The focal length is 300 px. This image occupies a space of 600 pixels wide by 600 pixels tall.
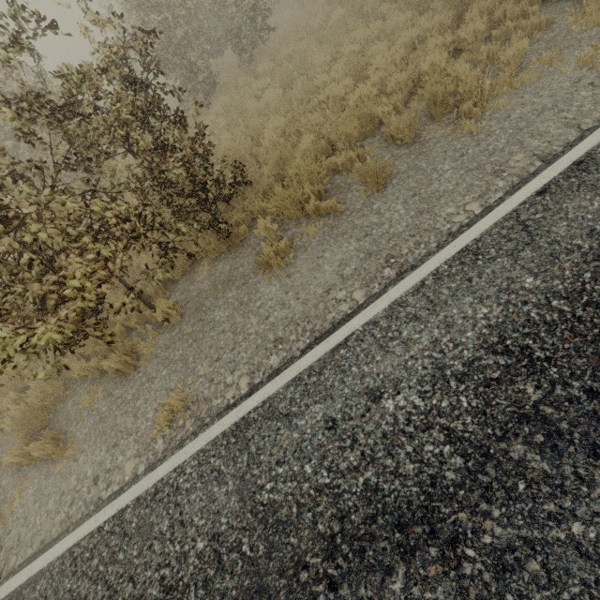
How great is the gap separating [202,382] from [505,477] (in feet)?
12.3

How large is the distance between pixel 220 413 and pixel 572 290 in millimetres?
4126

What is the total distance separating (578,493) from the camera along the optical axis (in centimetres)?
212

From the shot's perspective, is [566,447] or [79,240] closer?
[566,447]

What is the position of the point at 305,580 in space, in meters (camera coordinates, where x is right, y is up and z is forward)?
(0.04, -2.35, 2.51)

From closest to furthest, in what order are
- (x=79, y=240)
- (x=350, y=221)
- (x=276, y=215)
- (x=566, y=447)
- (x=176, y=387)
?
1. (x=566, y=447)
2. (x=79, y=240)
3. (x=176, y=387)
4. (x=350, y=221)
5. (x=276, y=215)

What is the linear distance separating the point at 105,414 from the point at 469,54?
997cm

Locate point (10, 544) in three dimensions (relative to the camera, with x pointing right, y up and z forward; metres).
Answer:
(-4.17, -3.52, 4.32)

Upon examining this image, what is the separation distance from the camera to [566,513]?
209 cm

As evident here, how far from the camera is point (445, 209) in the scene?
4316mm

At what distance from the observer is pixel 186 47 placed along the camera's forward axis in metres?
10.2

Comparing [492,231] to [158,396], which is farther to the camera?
[158,396]

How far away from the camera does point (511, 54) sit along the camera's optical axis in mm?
5055

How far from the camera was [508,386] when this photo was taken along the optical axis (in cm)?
266

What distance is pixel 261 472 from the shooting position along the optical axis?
319 centimetres

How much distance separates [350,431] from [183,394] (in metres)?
2.60

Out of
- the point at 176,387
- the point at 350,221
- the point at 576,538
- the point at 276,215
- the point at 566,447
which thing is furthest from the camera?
the point at 276,215

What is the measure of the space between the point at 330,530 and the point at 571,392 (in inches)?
91.8

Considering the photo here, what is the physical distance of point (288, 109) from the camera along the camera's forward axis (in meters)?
8.26

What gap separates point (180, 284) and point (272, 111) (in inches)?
236

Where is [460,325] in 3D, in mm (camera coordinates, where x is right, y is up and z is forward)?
(1684, -270, 3143)

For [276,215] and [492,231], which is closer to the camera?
[492,231]

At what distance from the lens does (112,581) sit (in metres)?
3.23
